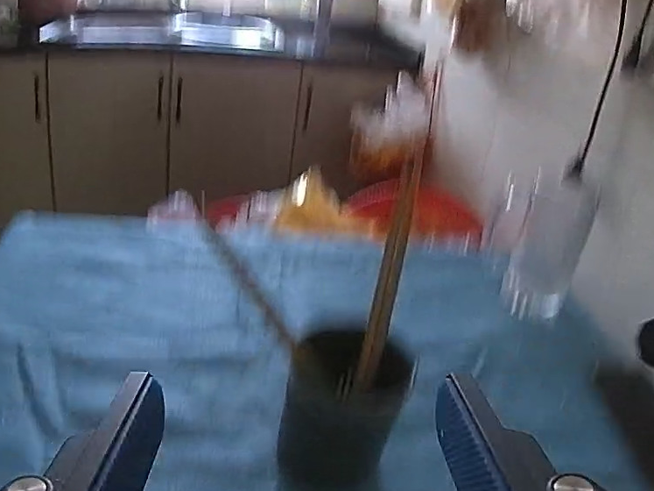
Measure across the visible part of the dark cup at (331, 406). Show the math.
True size ≈ 7.0 cm
Edges: (286, 390), (392, 428)
Size in pixels = √((392 − 286)² + (428 − 390)²) = 113 px
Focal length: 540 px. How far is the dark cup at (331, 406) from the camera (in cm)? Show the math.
Distance = focal length × true size / size in pixels = 540 × 7.0 / 113 = 33.5 cm
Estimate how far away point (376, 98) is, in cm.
152.2
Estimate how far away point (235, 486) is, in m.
0.346
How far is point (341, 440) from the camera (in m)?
0.318
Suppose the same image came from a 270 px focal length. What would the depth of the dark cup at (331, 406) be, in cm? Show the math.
Distance = focal length × true size / size in pixels = 270 × 7.0 / 113 = 16.7 cm
